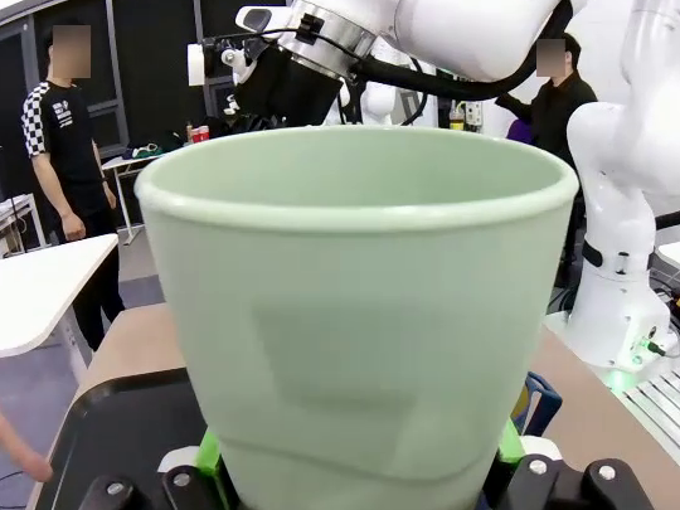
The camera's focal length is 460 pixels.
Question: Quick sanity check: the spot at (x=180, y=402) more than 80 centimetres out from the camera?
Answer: no

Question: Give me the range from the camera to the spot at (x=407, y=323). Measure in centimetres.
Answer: Maybe 6.0 centimetres.

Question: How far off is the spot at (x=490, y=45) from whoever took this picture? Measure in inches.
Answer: Somewhere near 13.7 inches.

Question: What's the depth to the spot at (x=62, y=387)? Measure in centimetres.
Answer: Close to 188.0 centimetres.

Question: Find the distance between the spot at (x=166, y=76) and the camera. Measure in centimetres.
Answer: 393.8 centimetres from the camera.

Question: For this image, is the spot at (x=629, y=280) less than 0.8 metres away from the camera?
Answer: yes

